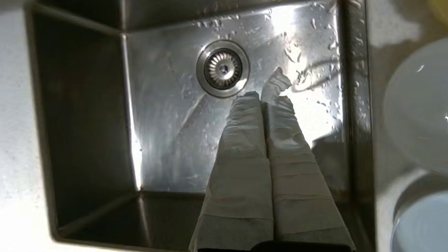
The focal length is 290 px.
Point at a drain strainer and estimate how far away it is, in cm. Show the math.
Location: (222, 67)
Edges: (223, 40), (223, 97)
Size in pixels = 97 − 40 = 57 px
Physical size ≈ 11.6 cm
Depth = focal length × physical size ÷ size in pixels = 290 × 11.6 ÷ 57 = 59.0 cm
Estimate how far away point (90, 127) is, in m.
0.592
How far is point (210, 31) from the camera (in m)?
0.600
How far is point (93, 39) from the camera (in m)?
0.600
